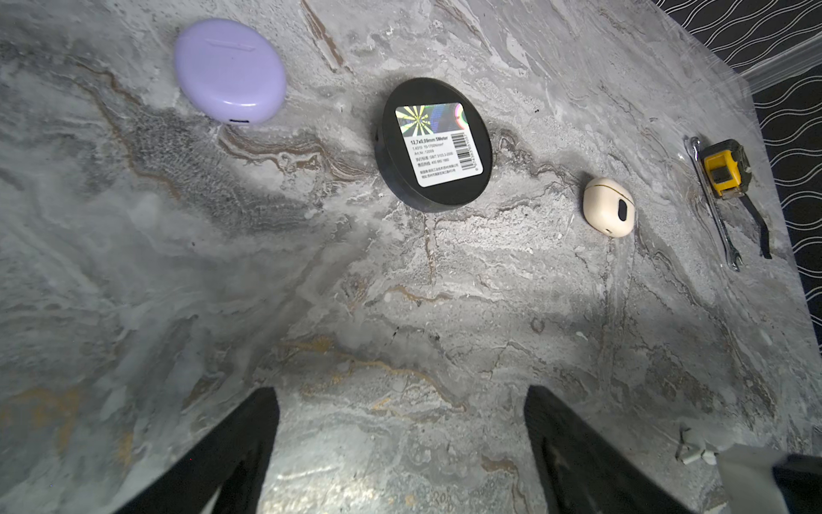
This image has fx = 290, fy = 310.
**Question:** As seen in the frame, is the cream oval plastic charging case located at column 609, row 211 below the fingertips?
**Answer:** No.

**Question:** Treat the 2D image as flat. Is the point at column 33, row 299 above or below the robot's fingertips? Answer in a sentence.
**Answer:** In the 2D image, the point at column 33, row 299 is above the robot's fingertips.

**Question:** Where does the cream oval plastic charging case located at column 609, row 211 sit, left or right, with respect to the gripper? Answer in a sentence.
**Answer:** From the hand's current position, the cream oval plastic charging case located at column 609, row 211 is to the right.

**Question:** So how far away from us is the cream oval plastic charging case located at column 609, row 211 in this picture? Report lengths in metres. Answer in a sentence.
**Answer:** In this image, the depth of the cream oval plastic charging case located at column 609, row 211 is roughly 0.254 meters.

